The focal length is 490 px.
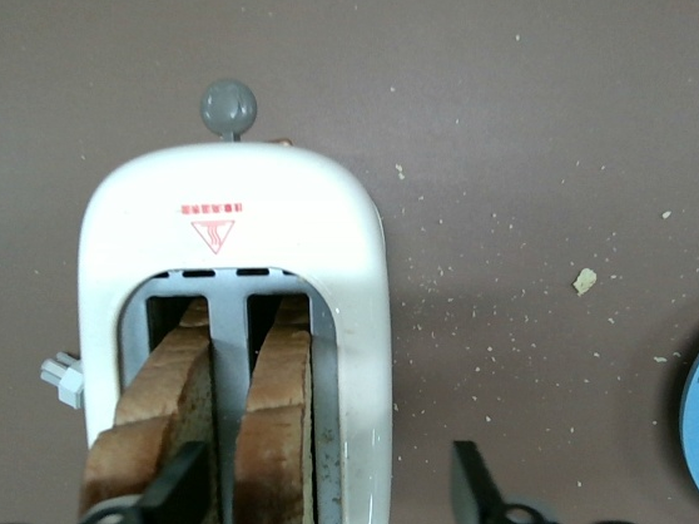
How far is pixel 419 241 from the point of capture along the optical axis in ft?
1.148

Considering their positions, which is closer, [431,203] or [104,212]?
[104,212]

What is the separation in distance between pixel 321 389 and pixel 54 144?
28.6 centimetres

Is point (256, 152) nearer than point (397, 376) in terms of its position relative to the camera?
Yes

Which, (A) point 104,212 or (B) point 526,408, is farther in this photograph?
(B) point 526,408

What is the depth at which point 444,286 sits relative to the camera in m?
0.352

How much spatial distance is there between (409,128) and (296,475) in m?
0.267

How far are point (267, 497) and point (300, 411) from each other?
0.027 meters

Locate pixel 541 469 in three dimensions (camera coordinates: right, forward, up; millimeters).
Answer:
(147, 362, -159)

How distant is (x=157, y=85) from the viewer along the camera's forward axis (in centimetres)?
34.6

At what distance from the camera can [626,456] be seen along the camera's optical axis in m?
0.359

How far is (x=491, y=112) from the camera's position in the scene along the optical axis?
341 mm

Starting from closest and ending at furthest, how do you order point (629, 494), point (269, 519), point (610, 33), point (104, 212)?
1. point (269, 519)
2. point (104, 212)
3. point (610, 33)
4. point (629, 494)

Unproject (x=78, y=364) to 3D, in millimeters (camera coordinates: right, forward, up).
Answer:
(-193, 345, -73)

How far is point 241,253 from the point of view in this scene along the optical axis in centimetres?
19.2

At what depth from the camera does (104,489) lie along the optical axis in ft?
0.429

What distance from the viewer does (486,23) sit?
1.101ft

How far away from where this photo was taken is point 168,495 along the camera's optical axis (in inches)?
4.79

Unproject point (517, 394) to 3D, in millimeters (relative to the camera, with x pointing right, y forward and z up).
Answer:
(126, 358, -99)

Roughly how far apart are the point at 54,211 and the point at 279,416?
29.8 cm

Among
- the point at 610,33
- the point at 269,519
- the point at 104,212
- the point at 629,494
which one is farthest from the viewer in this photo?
the point at 629,494

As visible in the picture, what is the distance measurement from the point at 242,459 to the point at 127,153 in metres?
0.285
